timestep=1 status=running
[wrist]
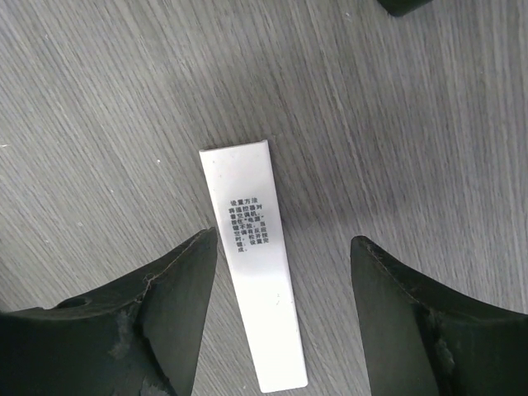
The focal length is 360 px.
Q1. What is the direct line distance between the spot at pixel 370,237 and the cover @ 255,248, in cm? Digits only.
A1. 5.7

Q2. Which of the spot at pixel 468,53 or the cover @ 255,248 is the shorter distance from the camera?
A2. spot at pixel 468,53

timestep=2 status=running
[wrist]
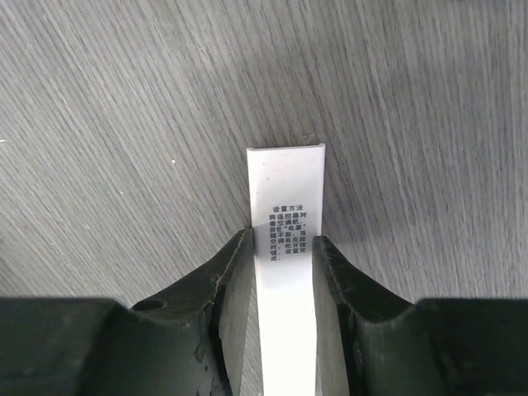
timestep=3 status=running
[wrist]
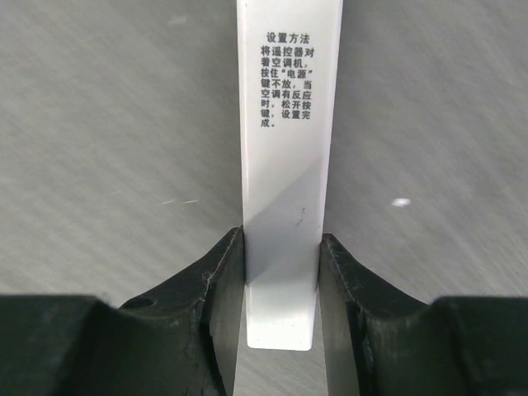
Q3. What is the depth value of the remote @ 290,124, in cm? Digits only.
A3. 11.1

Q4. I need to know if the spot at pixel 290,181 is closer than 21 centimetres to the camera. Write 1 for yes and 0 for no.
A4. 1

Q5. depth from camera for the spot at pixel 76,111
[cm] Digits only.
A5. 13.9

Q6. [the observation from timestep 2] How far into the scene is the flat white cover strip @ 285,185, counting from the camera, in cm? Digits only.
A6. 13.8

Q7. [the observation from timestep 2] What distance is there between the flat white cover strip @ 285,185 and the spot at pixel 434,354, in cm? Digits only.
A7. 11.0

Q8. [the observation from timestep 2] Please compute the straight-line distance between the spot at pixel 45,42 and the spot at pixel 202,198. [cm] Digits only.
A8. 7.4

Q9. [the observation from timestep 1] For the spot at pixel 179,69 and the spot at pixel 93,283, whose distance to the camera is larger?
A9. spot at pixel 93,283

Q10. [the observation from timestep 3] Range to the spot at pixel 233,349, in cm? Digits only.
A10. 11.5

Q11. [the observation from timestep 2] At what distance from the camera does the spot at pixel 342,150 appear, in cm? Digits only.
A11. 13.4

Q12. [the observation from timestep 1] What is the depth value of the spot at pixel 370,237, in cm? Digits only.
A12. 17.4

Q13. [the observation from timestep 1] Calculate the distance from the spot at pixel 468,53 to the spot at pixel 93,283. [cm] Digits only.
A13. 20.1

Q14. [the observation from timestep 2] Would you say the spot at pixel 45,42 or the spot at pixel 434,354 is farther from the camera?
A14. spot at pixel 45,42

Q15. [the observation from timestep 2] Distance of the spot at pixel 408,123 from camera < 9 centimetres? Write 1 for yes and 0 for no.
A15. 0

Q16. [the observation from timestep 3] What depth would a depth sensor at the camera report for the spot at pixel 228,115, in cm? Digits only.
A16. 14.0

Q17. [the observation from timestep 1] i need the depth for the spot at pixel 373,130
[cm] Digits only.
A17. 15.1

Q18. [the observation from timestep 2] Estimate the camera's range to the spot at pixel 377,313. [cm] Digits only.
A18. 3.9

